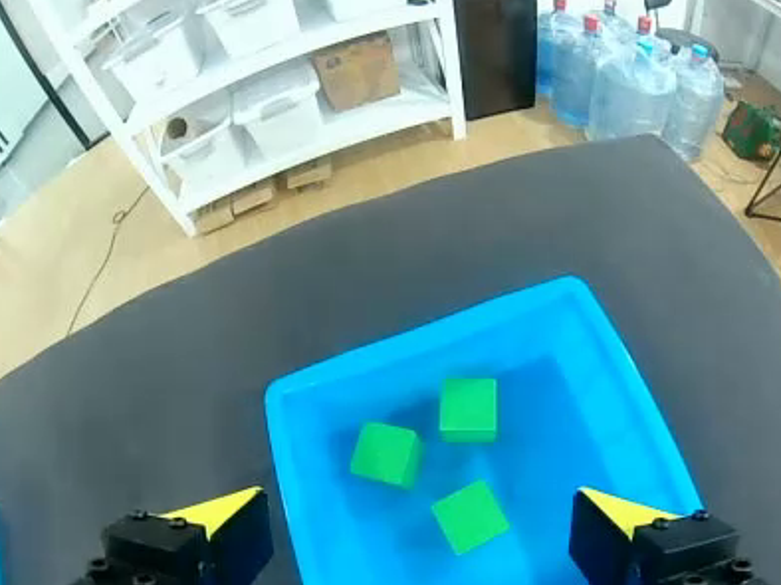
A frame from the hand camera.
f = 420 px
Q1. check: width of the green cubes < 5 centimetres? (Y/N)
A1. Y

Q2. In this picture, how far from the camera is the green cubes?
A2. approximately 21.4 centimetres

